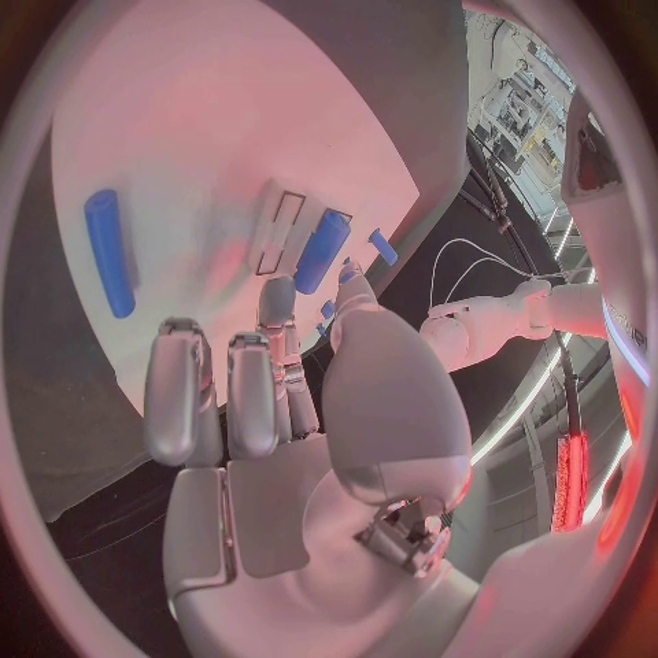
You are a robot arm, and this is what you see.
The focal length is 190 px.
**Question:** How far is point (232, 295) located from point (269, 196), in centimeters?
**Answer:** The straight-line distance between point (232, 295) and point (269, 196) is 7.2 cm.

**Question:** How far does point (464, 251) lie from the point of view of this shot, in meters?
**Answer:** Looking through the camera, point (464, 251) is about 0.538 m away.

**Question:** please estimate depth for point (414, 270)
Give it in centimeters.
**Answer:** Point (414, 270) appears at a camera distance of 64.8 cm.

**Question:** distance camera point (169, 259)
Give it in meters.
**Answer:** The distance between the lens and point (169, 259) is 0.079 m.

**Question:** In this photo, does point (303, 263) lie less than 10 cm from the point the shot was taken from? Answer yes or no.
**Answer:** no

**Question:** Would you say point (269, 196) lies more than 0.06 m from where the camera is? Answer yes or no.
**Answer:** yes

